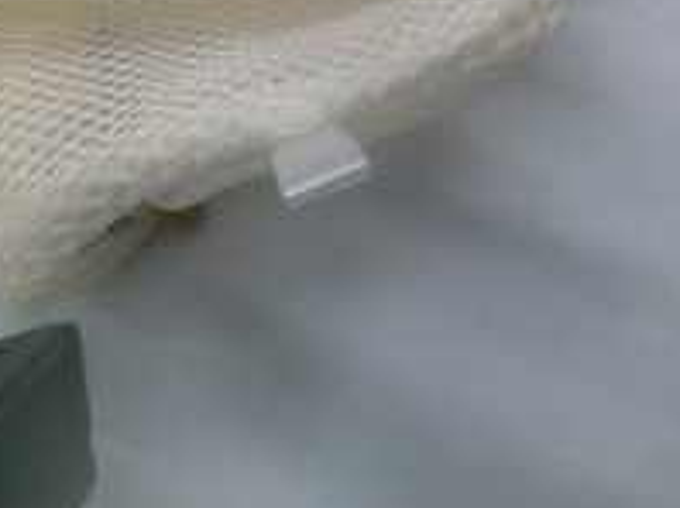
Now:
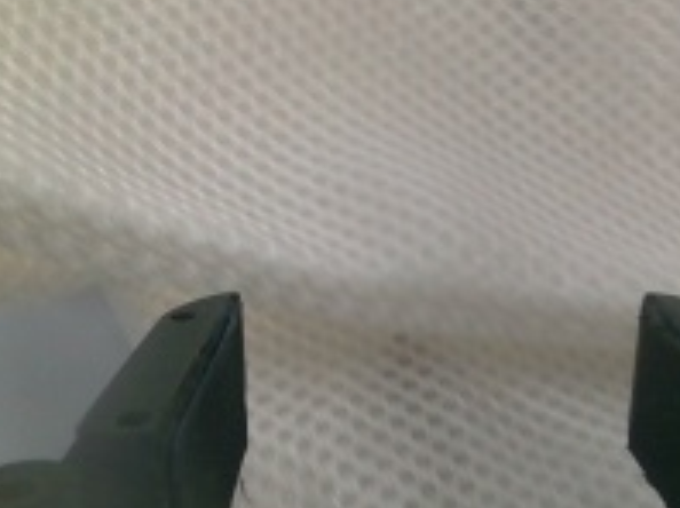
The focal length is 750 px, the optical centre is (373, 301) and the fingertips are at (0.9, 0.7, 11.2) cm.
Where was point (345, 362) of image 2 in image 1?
[50, 53]
